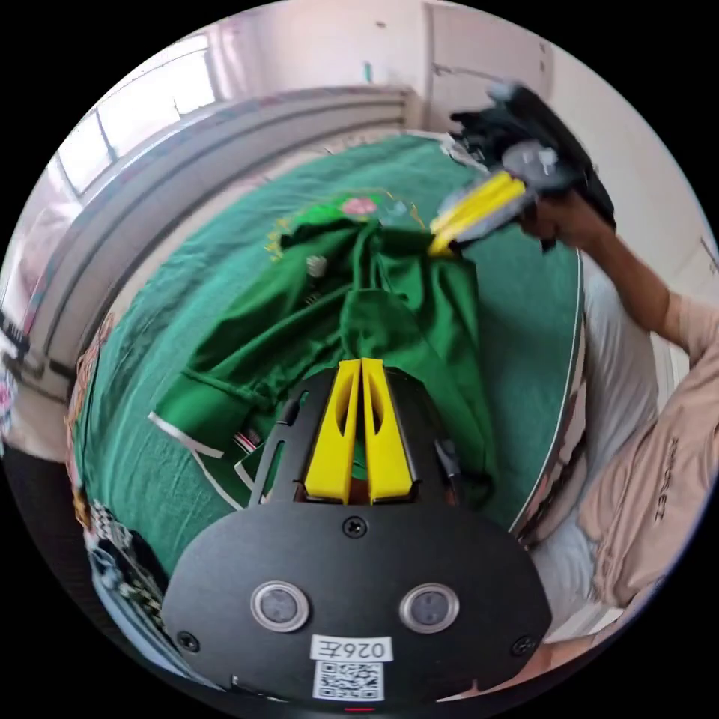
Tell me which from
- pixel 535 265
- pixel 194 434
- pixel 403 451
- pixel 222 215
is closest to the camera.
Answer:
pixel 403 451

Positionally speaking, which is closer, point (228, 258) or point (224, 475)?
point (224, 475)

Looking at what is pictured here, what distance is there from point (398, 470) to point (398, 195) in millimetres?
489

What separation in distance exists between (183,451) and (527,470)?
404 millimetres

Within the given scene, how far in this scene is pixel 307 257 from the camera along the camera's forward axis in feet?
0.797

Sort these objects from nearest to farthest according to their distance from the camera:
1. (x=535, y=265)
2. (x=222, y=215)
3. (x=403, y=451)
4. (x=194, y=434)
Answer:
(x=403, y=451) < (x=194, y=434) < (x=535, y=265) < (x=222, y=215)

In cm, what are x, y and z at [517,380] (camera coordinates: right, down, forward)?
(17.4, 1.7, 19.8)

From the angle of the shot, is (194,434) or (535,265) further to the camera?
(535,265)

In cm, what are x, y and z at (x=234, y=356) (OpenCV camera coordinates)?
(-14.4, -1.0, 21.3)

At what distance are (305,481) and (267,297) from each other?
0.226 meters

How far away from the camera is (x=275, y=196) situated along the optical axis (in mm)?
382

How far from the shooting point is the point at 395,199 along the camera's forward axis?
1.137 feet

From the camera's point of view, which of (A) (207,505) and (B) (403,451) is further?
(A) (207,505)

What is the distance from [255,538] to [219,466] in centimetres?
20.5

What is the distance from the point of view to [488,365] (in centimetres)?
20.7

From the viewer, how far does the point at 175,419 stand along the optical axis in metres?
0.165

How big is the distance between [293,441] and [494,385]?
210 mm

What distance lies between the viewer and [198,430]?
17.2cm

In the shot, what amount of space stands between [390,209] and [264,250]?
24.3 centimetres

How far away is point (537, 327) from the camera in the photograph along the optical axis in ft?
0.722

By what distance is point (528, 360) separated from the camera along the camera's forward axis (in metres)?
0.205

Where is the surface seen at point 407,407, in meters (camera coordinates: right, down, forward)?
(0.020, 0.019, 0.091)

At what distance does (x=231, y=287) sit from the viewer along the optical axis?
287 millimetres
